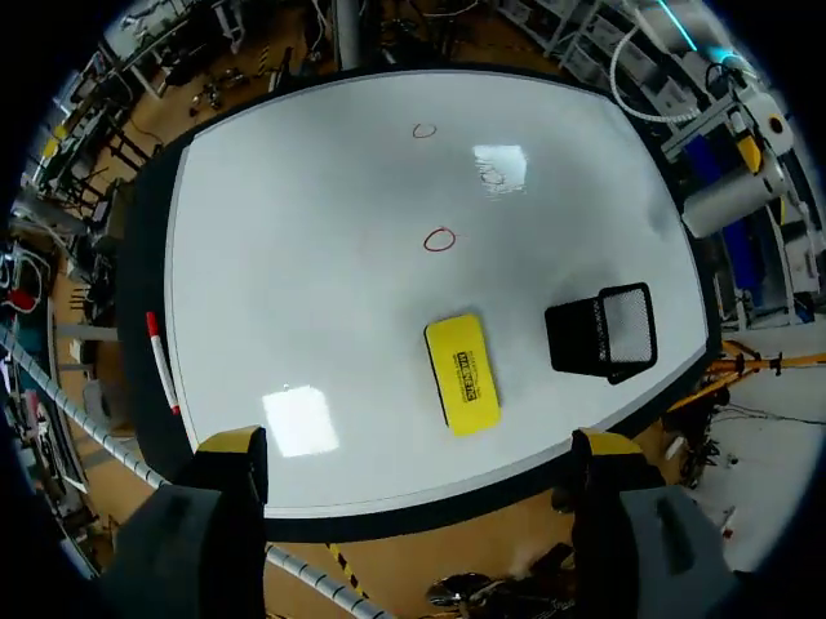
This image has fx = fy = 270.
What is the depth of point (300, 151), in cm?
27.6
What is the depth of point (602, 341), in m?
0.185
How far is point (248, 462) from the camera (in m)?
0.061
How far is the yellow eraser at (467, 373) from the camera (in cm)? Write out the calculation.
True size ≈ 5.0 cm
Opposite edges: (436, 381), (489, 369)
Size in the image = √((489 − 436)² + (381 − 369)²) = 54 px
Depth = focal length × true size ÷ size in the image = 270 × 5.0 ÷ 54 = 25.0 cm
